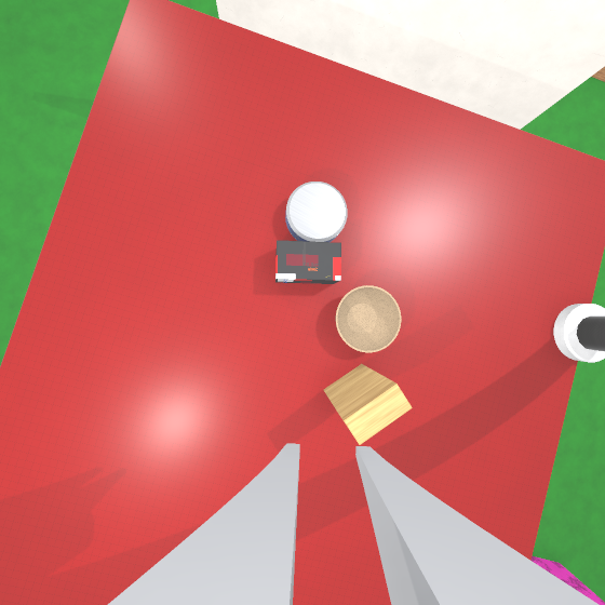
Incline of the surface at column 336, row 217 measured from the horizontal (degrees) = 0
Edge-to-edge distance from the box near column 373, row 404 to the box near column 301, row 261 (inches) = 4.9
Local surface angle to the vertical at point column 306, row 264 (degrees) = 90
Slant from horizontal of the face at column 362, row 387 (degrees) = 90
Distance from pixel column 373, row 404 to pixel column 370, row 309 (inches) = 6.5
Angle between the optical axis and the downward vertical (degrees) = 6
